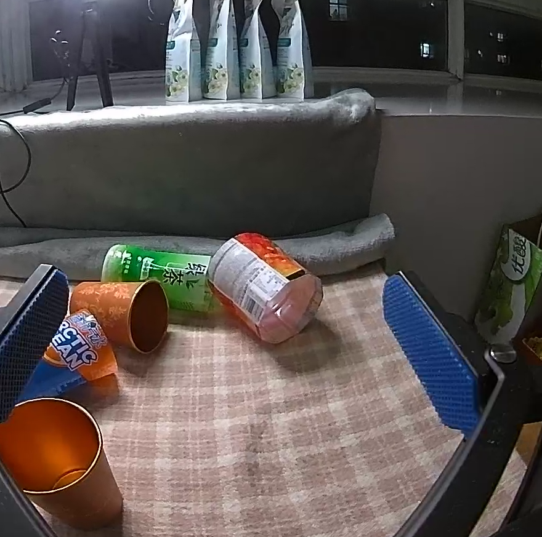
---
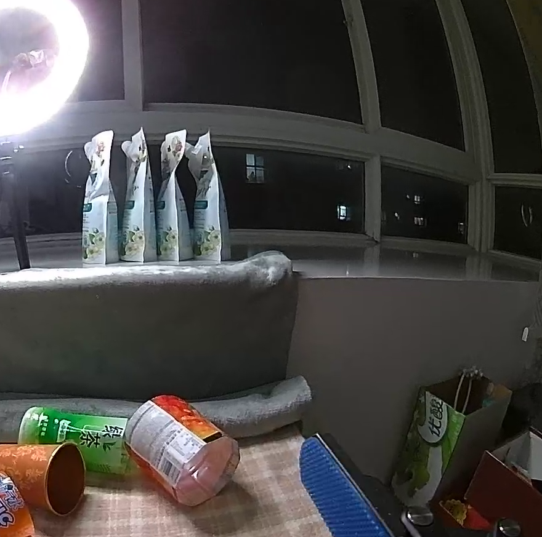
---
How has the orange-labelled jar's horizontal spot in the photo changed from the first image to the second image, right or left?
Left.
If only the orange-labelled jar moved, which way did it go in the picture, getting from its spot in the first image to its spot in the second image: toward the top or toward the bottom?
Toward the bottom.
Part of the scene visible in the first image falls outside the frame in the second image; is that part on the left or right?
Left.
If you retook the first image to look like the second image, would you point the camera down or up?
Up.
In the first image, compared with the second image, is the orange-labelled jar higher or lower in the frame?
Higher.
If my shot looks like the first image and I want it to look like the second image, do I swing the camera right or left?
Right.
